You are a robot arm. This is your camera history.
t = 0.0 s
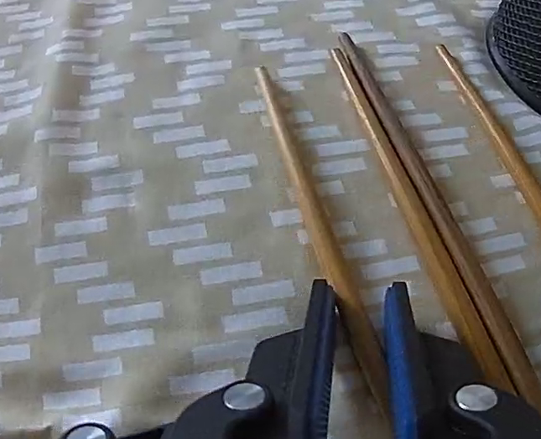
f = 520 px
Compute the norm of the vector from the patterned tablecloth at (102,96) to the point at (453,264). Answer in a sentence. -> The patterned tablecloth at (102,96) and the point at (453,264) are 0.125m apart.
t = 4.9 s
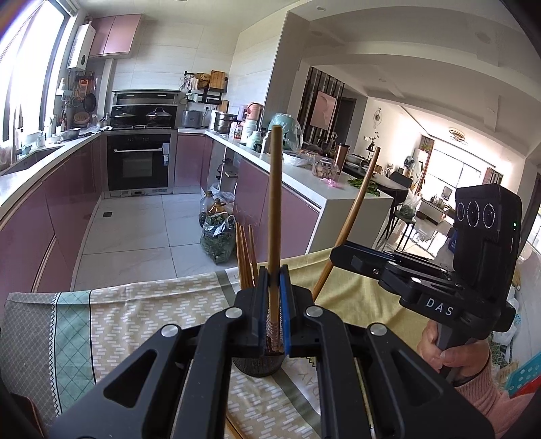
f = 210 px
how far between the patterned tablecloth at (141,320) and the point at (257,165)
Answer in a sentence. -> As the crow flies, the patterned tablecloth at (141,320) to the point at (257,165) is 1.085m.
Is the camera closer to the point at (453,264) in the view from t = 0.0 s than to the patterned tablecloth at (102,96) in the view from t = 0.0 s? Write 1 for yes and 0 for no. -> 1
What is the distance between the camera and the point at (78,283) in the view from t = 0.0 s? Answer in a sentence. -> The z-distance from the camera to the point at (78,283) in the view from t = 0.0 s is 0.135m.
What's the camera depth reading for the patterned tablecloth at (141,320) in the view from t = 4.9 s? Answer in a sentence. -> From the look of it, the patterned tablecloth at (141,320) in the view from t = 4.9 s is 0.273m from the camera.
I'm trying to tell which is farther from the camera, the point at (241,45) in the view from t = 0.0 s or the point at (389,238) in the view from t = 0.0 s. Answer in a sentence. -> Of the point at (241,45) in the view from t = 0.0 s and the point at (389,238) in the view from t = 0.0 s, the more distant from the viewpoint is the point at (241,45) in the view from t = 0.0 s.
